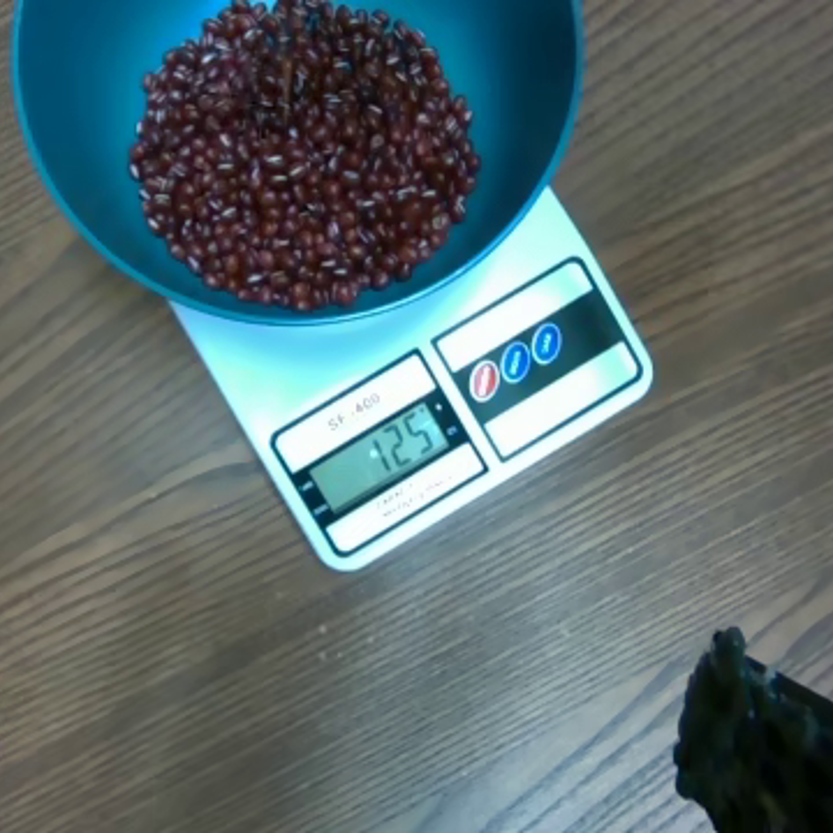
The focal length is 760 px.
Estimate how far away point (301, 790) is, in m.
0.298
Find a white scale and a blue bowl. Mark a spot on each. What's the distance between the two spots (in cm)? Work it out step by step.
White scale: at (408, 403), depth ≈ 29.2 cm
Blue bowl: at (93, 45), depth ≈ 24.9 cm
Difference across the image ≈ 16.1 cm
Depth difference = 29.2 − 24.9 = 4.3 cm
Total distance = √(difference across the image² + depth difference²) = √(16.1² + 4.3²) = 16.7 cm
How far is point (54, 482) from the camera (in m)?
0.309
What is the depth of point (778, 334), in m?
0.314
